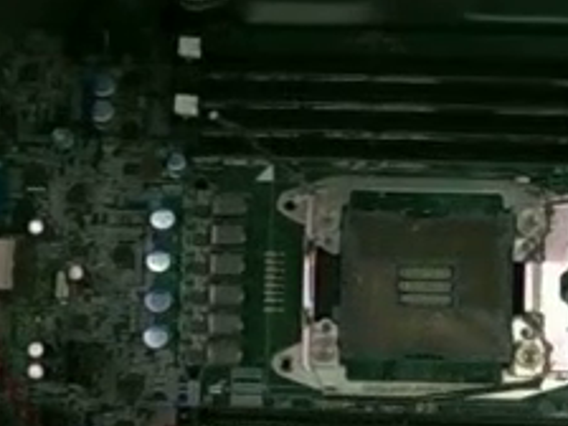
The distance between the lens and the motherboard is 13.5 inches.
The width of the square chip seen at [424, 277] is 2.3 inches.
